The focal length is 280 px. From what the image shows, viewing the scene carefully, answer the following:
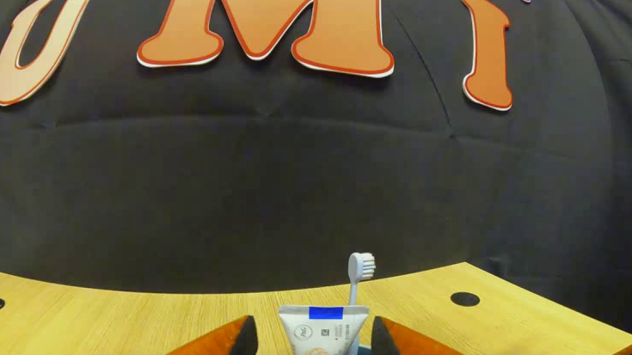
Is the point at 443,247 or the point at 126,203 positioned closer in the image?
the point at 126,203

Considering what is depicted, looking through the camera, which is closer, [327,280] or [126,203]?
[126,203]

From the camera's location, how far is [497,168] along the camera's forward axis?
1.782 feet

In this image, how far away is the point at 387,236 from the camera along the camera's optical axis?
1.621 ft

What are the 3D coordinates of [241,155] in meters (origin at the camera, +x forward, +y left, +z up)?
(0.386, 0.107, 0.038)

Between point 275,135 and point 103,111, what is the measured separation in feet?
0.891

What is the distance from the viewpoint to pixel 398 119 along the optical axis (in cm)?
44.3

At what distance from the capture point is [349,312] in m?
0.140

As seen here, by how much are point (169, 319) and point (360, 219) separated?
1.227ft

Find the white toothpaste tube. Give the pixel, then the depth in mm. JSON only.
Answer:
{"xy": [319, 346], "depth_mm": 127}

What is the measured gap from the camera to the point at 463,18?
427mm

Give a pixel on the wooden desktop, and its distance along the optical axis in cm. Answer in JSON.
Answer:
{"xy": [108, 325], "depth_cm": 27.1}

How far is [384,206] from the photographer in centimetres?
47.6

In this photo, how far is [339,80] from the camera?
399mm

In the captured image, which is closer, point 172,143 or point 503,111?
point 172,143

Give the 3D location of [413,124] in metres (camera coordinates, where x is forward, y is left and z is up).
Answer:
(0.453, -0.169, 0.108)

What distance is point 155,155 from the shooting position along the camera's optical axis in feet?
1.139

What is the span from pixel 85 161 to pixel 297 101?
345mm

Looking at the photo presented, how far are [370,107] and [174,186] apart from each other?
330mm
